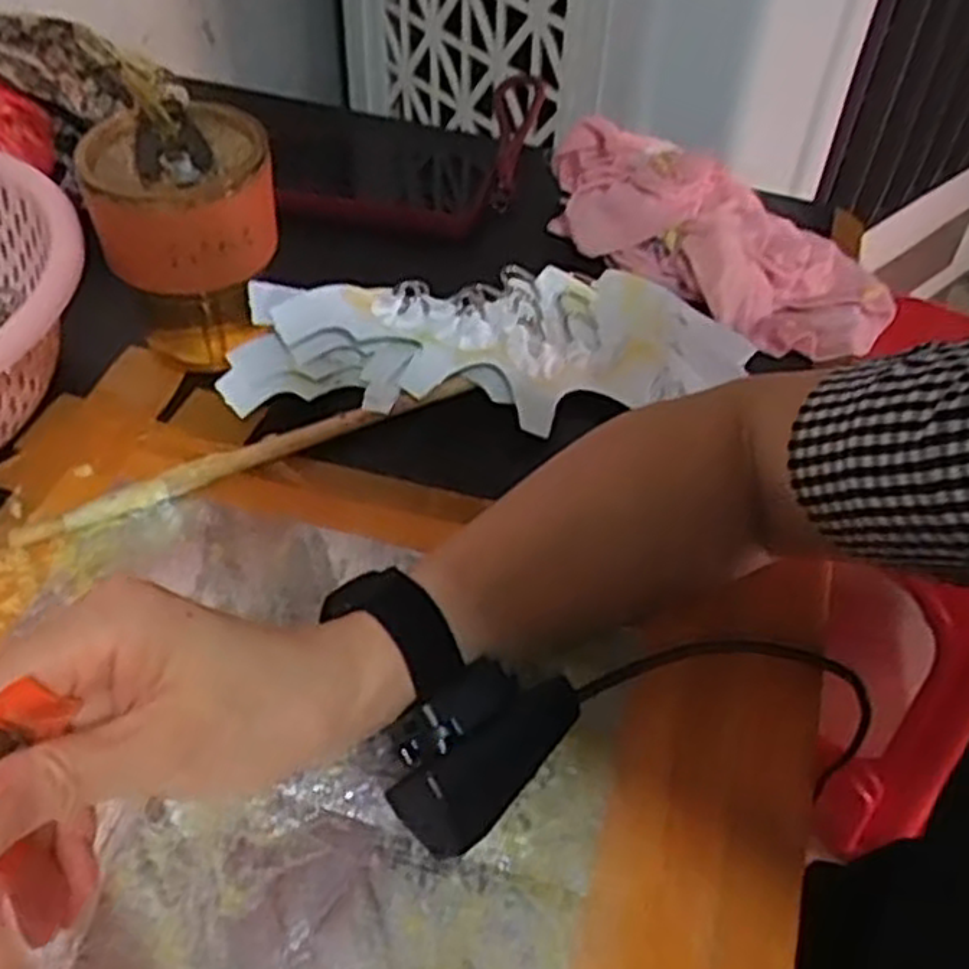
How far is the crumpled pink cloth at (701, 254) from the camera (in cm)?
55.5
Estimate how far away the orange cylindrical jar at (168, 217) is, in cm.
45.7
